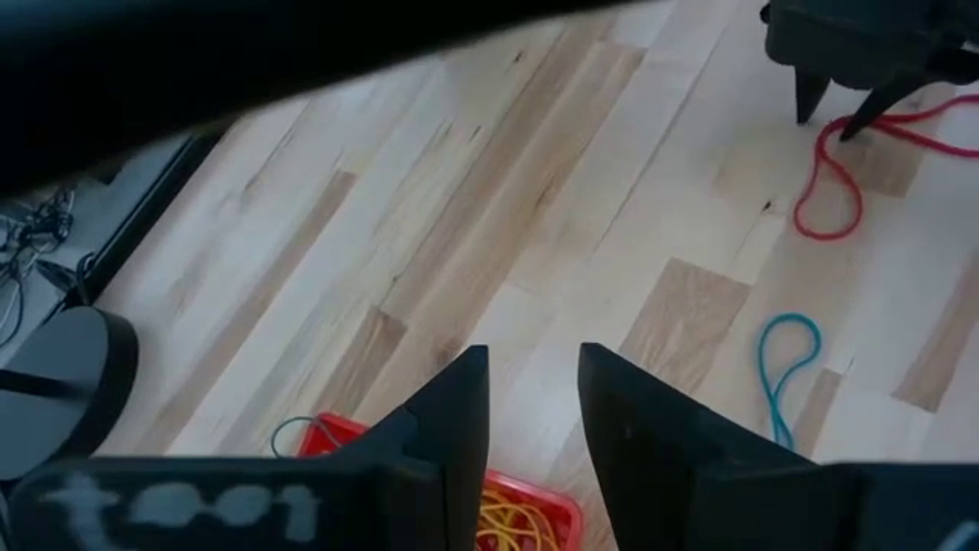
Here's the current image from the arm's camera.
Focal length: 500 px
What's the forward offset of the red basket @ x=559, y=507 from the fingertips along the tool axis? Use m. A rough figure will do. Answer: 0.09 meters
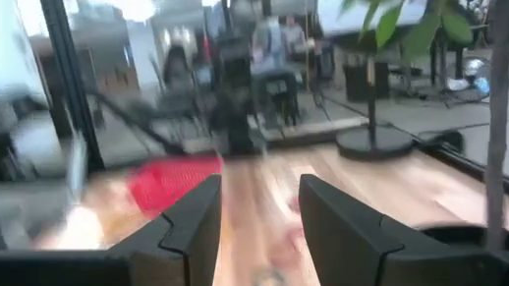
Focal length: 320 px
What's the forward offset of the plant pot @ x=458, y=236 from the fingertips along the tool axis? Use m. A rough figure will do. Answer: 0.12 meters
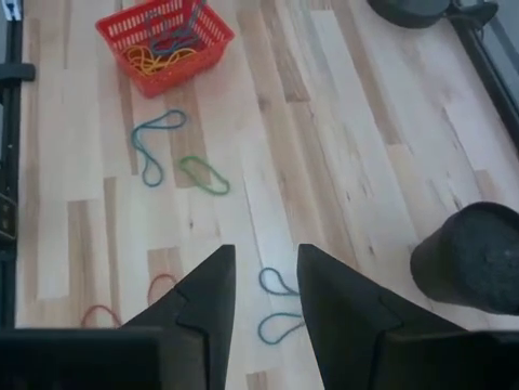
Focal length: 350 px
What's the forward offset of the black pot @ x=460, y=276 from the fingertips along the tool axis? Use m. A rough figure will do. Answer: 0.22 meters
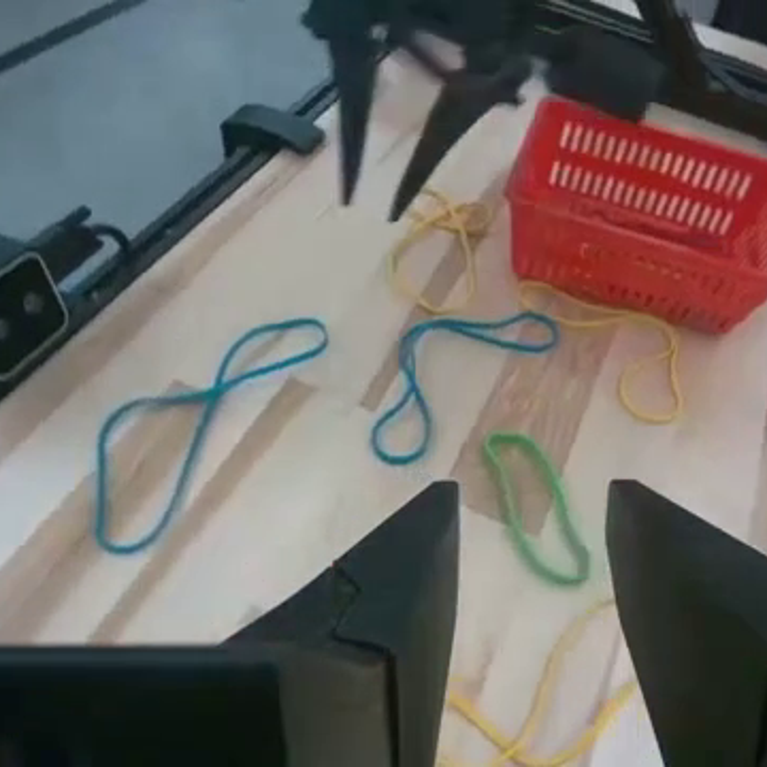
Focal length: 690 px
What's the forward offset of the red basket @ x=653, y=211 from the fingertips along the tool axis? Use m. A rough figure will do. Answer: 0.36 meters
